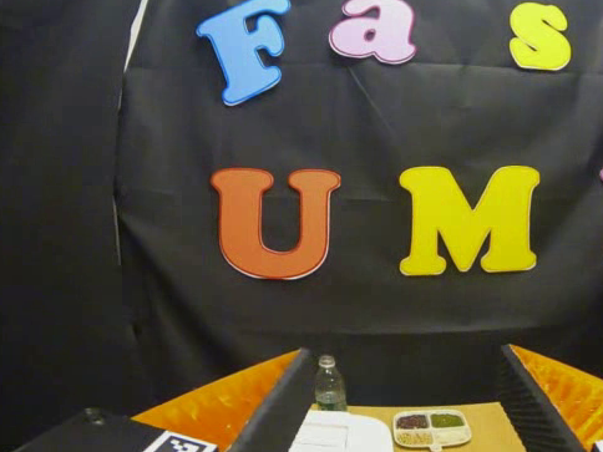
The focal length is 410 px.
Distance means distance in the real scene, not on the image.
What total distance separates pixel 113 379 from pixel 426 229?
90.5 cm

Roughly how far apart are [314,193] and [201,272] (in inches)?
14.16

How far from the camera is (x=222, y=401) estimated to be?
0.119m

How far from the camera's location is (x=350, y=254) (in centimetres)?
91.9

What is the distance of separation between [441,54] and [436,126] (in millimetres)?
218

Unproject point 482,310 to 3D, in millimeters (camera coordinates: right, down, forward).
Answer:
(410, 238, 847)

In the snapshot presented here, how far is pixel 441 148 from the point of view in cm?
85.4

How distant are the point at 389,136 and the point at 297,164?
0.233 metres

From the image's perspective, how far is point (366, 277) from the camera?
2.986 feet

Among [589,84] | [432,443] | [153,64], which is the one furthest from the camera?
[153,64]

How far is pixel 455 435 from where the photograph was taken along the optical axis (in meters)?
0.635

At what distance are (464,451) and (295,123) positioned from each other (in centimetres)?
88.7

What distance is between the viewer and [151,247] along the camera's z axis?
0.962 meters

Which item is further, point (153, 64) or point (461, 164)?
point (153, 64)

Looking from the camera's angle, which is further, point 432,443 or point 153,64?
point 153,64

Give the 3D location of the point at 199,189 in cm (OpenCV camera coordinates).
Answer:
(-25.9, -9.5, 97.9)

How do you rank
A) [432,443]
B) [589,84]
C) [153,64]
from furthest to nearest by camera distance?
[153,64] > [589,84] > [432,443]

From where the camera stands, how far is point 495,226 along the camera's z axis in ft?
2.739

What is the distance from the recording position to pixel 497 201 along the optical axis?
32.66 inches

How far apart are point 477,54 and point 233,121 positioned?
0.643 meters

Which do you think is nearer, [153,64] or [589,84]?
[589,84]

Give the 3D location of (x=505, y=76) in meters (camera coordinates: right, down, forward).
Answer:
(0.475, -0.409, 0.799)

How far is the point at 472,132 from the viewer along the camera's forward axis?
82.8 cm
